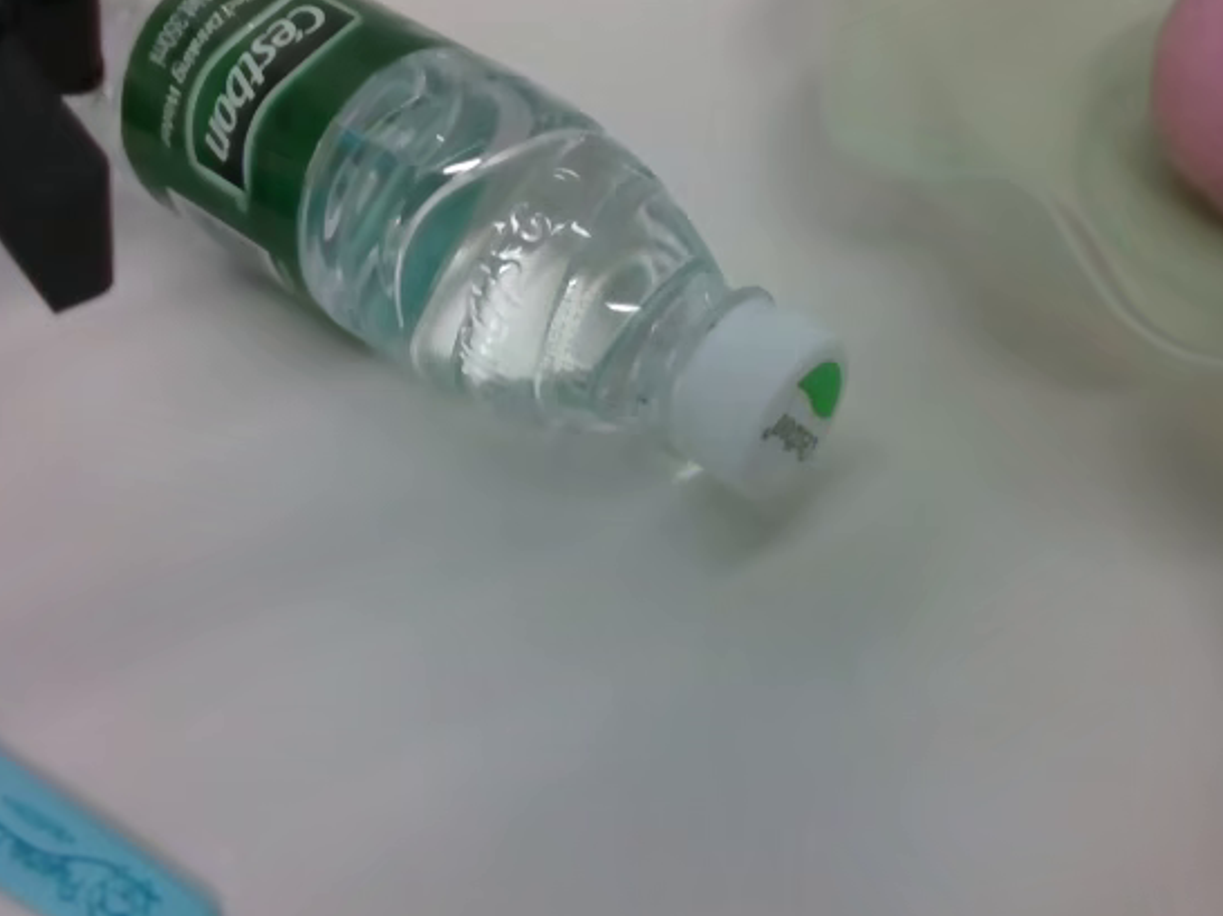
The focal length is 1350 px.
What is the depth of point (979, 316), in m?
0.289
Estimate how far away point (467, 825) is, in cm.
22.8
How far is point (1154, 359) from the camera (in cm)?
27.9
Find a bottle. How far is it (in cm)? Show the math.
Pixel: (442, 204)
Edges: (376, 348), (536, 88)
Size in the image = √((536 - 376)² + (348 - 88)²) = 305 px
Physical size ≈ 5.7 cm
Distance = focal length · physical size / size in the image = 1350 · 5.7 / 305 = 25.2 cm
